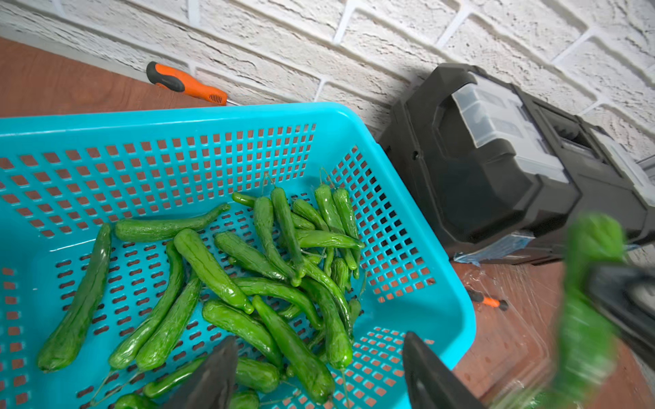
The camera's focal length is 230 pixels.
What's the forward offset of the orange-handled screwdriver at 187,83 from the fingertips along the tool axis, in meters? 0.29 meters
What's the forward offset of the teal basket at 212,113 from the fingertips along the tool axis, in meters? 0.14 meters
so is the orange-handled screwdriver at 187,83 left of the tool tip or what Yep
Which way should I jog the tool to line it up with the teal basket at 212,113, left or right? Left
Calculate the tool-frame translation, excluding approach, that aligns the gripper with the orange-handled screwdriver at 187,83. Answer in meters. Left 0.19 meters and up 0.09 meters
